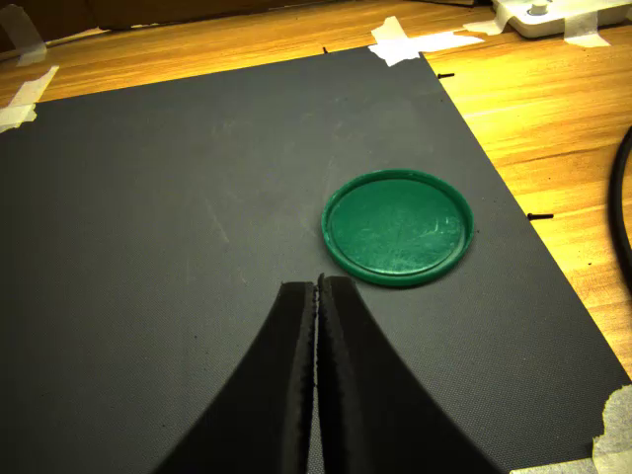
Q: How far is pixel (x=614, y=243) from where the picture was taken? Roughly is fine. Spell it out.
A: thirty-two centimetres
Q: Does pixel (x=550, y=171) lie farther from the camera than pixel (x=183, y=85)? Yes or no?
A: no
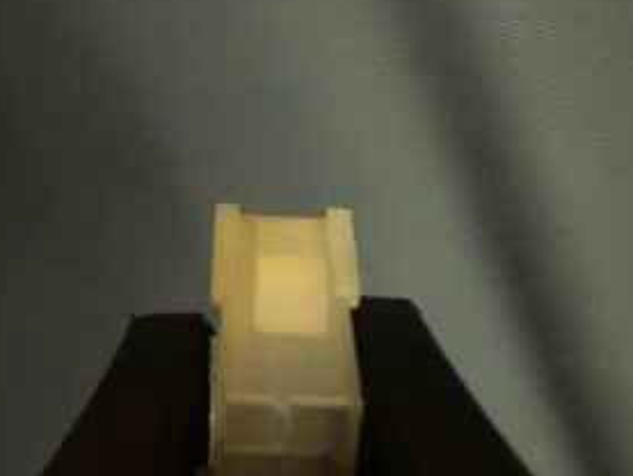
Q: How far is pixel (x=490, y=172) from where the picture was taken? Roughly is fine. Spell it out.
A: twenty-three centimetres
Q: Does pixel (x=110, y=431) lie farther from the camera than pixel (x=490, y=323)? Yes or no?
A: no
